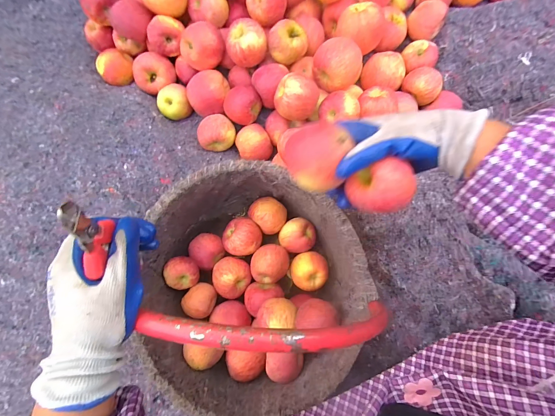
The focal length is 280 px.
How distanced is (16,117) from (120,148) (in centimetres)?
19.4

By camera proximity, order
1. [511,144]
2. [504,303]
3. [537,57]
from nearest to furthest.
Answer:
[511,144] → [504,303] → [537,57]

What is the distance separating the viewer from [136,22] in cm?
52.5

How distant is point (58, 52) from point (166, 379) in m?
0.695

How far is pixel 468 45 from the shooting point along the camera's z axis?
0.553 metres

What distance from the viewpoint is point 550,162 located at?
0.211m

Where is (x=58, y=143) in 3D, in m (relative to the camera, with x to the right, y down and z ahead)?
(-0.400, -0.117, 0.507)

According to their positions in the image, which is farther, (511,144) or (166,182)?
(166,182)

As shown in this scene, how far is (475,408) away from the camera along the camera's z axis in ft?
0.969

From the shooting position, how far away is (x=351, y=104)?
471mm

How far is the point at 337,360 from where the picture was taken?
1.336 ft

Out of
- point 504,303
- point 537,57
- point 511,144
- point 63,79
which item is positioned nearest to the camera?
point 511,144

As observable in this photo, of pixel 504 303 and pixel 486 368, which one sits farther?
pixel 504 303

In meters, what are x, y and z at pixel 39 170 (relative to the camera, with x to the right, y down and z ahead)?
(-0.431, -0.069, 0.502)

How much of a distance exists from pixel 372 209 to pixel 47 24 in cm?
82.5

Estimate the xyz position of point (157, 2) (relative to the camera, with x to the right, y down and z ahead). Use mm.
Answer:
(-221, -380, 511)

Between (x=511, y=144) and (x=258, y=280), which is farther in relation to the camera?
(x=258, y=280)

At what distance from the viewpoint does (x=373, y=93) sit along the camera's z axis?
0.501m

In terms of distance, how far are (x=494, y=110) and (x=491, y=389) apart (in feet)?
1.616

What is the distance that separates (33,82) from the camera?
0.546 meters

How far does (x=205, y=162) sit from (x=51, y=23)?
50.3cm

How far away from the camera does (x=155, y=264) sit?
477mm

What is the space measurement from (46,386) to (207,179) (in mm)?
305
